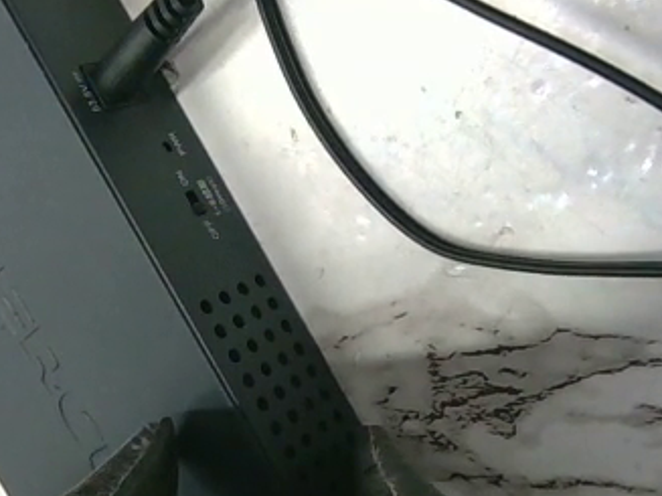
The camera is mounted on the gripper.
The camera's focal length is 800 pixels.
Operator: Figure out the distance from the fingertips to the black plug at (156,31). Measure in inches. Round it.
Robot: 3 inches.
